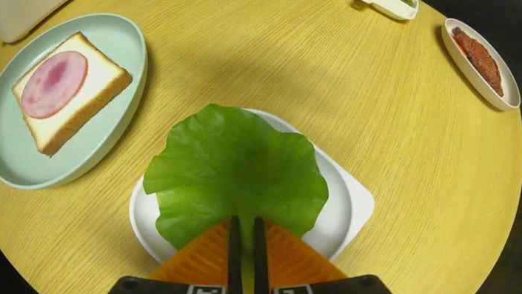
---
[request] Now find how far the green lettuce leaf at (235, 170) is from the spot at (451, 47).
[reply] roughly 35.8 cm
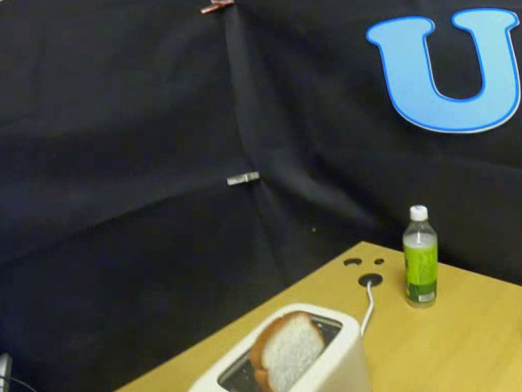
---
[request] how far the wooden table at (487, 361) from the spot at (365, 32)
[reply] roughly 80.5 cm
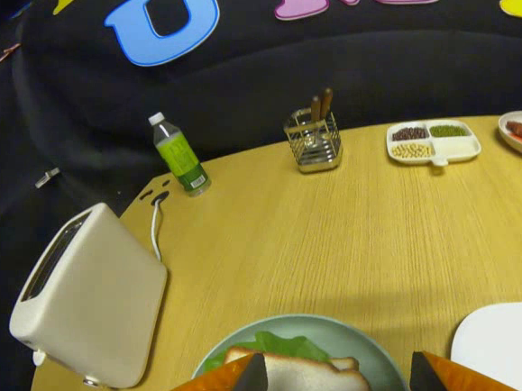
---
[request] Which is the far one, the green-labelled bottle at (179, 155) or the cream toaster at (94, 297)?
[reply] the green-labelled bottle
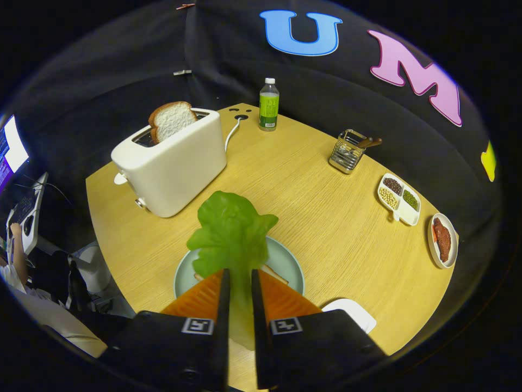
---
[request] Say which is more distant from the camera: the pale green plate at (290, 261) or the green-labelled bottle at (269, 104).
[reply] the green-labelled bottle
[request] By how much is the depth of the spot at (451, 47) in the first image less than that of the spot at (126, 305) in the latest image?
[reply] 40.1 cm
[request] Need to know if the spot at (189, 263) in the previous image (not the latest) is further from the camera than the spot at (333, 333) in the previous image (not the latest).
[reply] yep
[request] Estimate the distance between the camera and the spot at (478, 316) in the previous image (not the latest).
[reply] roughly 17.9 cm
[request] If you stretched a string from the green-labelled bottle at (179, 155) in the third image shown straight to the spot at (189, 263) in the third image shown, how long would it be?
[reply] roughly 27.6 cm
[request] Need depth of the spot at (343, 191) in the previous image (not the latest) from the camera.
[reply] roughly 43.8 cm
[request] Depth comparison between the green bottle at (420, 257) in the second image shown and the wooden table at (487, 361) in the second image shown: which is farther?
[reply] the green bottle
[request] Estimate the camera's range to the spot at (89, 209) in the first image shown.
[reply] roughly 15.9 cm
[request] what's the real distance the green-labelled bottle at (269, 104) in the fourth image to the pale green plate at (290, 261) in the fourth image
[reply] roughly 50.1 cm
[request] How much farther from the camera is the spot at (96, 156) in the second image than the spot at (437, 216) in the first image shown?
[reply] 70.3 cm
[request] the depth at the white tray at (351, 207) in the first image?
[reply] roughly 15.5 cm
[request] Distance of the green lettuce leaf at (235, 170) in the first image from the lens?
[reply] roughly 15.3 cm
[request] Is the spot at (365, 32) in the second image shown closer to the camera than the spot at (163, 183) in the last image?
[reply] nope
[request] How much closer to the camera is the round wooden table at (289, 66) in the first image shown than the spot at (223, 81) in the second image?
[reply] 86.5 cm
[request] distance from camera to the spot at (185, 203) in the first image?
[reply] roughly 14.3 cm
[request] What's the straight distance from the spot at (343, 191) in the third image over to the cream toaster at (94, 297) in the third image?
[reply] roughly 37.7 cm
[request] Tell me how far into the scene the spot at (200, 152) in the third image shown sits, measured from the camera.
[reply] roughly 84.1 cm
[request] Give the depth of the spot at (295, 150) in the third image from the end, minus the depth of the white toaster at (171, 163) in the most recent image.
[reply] 76.1 cm
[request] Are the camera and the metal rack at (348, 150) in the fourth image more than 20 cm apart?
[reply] yep
